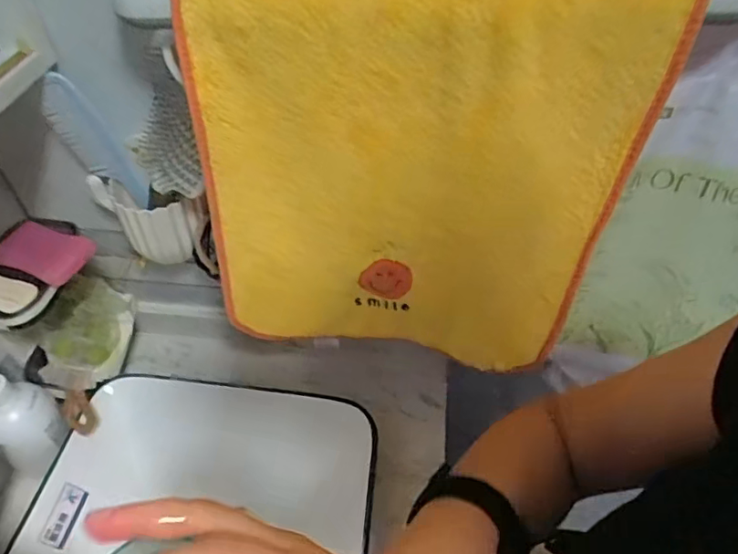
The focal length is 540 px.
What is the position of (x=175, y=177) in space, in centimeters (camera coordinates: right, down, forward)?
(-16.9, -8.6, 45.9)

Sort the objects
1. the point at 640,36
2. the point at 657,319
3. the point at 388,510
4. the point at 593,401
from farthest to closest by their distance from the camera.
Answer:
1. the point at 388,510
2. the point at 657,319
3. the point at 593,401
4. the point at 640,36

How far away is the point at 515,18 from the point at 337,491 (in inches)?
18.45

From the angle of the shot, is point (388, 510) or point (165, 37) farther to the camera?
point (388, 510)

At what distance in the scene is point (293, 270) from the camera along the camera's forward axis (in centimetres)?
49.6

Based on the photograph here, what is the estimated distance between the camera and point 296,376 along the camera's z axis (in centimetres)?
65.3

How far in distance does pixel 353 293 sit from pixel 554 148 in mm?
221

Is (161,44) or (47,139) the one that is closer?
(161,44)

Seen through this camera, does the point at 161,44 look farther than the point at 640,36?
Yes

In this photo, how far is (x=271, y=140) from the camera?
0.406 metres

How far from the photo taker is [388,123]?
0.386 m

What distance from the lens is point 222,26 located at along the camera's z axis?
347 mm

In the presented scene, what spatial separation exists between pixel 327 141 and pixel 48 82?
243mm

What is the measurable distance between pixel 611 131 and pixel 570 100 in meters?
0.038

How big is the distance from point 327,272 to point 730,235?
325 millimetres

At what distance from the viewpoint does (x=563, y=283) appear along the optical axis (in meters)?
0.464

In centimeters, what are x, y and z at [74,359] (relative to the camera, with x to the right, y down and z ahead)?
(-31.1, 8.7, 54.6)

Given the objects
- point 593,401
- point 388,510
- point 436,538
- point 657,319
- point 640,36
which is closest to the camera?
point 436,538

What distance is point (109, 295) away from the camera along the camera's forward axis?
609mm

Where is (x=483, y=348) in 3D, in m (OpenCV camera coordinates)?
(0.109, 0.068, 0.528)

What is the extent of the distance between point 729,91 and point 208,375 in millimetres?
566

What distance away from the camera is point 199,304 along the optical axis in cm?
65.5

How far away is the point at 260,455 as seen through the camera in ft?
1.887
